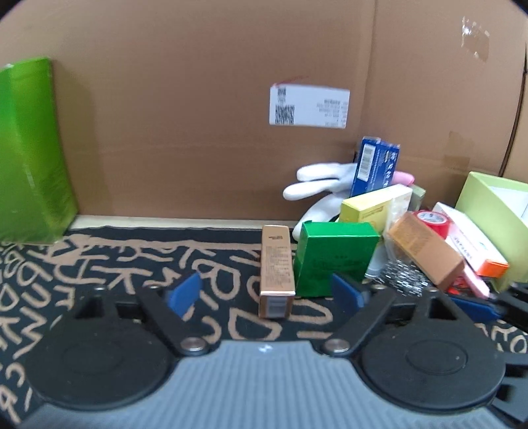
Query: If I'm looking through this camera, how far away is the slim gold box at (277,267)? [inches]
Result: 7.2 in.
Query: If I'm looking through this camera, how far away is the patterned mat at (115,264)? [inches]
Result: 8.0 in.
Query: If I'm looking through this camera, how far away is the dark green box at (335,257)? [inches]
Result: 7.0 in.
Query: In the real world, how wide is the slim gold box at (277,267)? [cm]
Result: 2.4 cm.
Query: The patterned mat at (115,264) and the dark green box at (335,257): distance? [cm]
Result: 19.9 cm.
